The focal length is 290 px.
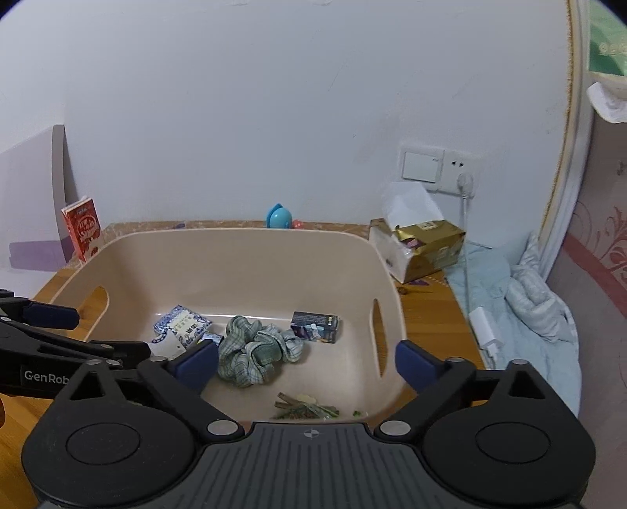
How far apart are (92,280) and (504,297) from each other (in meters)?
0.639

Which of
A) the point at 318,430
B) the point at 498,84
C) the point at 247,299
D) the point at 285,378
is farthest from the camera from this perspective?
the point at 498,84

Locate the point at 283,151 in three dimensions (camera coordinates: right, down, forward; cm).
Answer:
(-5.0, -23.0, 50.8)

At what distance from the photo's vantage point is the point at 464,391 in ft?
0.247

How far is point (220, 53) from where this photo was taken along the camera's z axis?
0.400 meters

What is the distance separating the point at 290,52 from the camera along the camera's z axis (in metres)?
0.399

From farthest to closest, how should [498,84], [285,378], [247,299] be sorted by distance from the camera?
[498,84]
[247,299]
[285,378]

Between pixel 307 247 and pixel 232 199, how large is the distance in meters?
0.336

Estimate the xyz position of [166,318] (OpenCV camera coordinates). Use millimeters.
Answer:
(-169, 50, 313)

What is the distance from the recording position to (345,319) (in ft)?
1.066

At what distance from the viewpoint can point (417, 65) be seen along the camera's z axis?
0.392 metres

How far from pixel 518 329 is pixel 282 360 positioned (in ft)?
1.376

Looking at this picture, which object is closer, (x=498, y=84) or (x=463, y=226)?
(x=498, y=84)

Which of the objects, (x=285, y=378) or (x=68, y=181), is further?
(x=68, y=181)

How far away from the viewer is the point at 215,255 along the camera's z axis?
306 millimetres

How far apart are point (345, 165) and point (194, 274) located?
1.132 ft

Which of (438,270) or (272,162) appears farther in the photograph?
(272,162)

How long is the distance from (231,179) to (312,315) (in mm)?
358

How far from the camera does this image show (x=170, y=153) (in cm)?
51.5

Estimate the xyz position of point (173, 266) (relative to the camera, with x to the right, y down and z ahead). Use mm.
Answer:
(-158, -11, 312)

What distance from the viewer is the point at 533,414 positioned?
51 mm

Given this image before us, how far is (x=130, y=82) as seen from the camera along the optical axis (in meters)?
0.420

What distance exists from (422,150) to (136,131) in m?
0.577
